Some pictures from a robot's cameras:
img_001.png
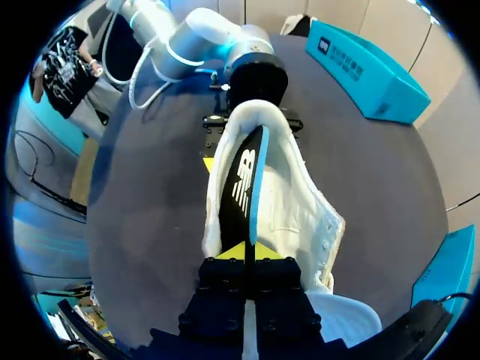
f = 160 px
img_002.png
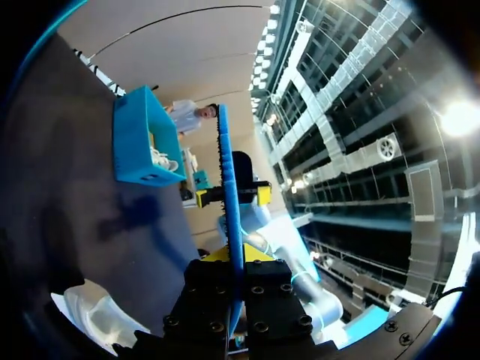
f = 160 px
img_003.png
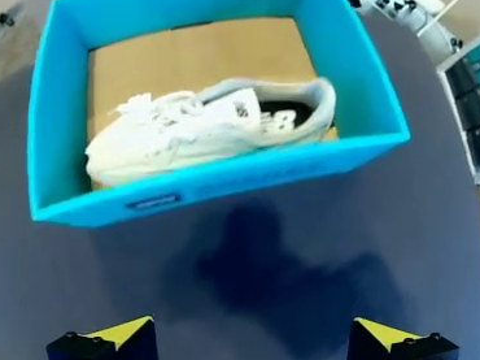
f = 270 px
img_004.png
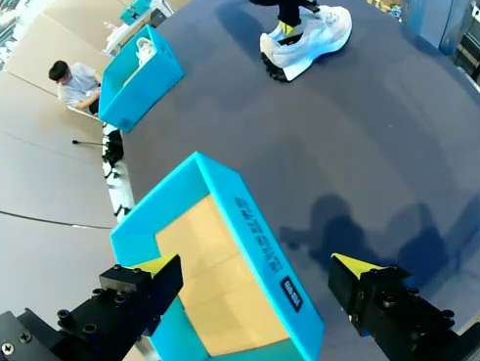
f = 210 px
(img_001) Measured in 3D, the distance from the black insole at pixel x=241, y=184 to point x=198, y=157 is 140mm.
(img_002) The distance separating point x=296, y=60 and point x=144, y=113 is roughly 5752mm.
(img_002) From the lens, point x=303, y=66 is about 4269mm away.
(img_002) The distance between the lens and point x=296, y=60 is 3896mm.
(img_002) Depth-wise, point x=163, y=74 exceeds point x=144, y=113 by 1063mm.
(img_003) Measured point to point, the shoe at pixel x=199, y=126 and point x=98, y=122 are 191mm apart.
